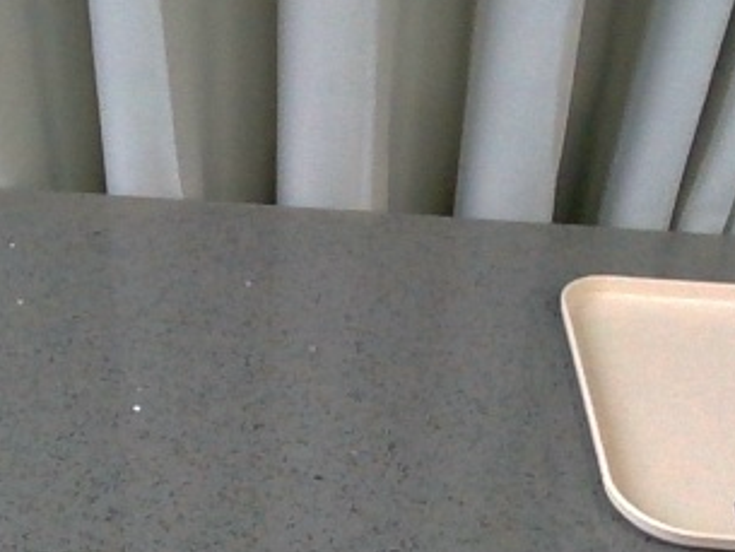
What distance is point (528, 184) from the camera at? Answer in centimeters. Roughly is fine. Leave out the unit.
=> 69
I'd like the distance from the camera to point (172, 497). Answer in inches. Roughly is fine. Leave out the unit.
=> 17
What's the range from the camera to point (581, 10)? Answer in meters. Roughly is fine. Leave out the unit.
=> 0.63
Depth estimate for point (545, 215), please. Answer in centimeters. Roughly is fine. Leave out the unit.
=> 72
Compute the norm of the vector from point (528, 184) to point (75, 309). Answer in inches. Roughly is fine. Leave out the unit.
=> 13
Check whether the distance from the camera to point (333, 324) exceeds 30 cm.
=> yes
